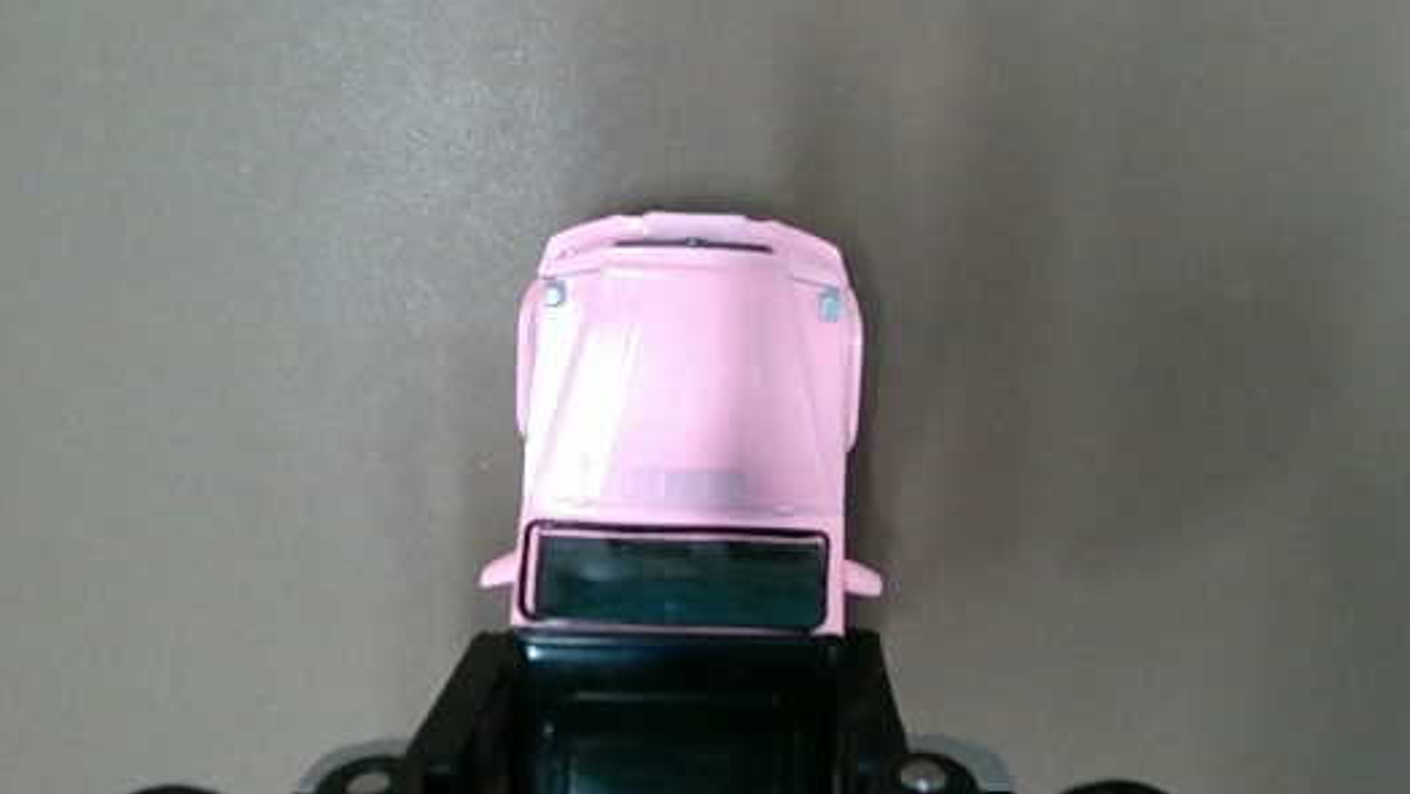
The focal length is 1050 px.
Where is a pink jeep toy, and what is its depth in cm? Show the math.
Position in the image: (690, 340)
Edges: (681, 628), (689, 216)
Size in pixels = √((689 − 681)² + (628 − 216)²) = 412 px
Physical size ≈ 5.8 cm
Depth = focal length × physical size / size in pixels = 1050 × 5.8 / 412 = 14.8 cm
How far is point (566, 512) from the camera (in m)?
0.14
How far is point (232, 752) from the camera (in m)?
0.18
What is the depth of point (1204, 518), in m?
0.18
